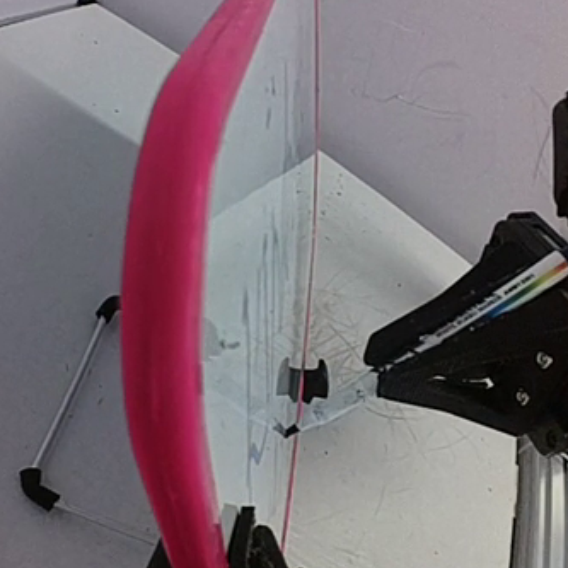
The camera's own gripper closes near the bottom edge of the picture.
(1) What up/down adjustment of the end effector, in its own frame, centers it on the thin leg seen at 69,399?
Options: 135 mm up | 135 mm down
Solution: 135 mm down
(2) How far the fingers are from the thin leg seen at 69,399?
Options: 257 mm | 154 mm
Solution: 257 mm
